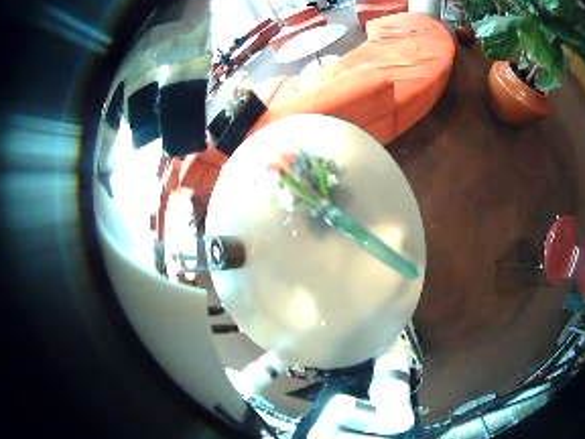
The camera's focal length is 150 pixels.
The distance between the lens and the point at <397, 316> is 29.8 centimeters.
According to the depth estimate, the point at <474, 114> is 42.3 centimeters from the camera.
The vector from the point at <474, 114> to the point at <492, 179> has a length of 66.6 centimeters.
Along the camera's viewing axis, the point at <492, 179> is 41.7 centimeters out.
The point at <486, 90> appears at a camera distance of 23.7 centimeters.
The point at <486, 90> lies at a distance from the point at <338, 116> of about 174.8 centimeters.
